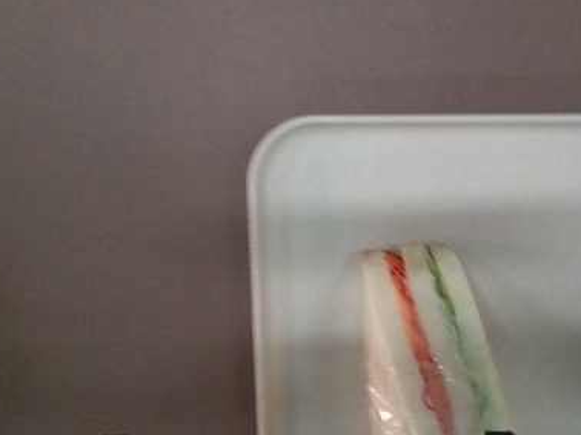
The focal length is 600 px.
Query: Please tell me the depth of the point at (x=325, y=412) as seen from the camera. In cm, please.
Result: About 32.4 cm.
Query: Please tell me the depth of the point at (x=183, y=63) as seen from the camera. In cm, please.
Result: About 30.8 cm.
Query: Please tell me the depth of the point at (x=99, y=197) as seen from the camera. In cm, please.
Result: About 32.3 cm.
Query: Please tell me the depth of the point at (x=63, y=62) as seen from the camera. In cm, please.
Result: About 31.5 cm.
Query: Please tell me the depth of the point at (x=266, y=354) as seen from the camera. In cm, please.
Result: About 32.0 cm.
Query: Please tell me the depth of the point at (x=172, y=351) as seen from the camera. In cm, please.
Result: About 33.1 cm.
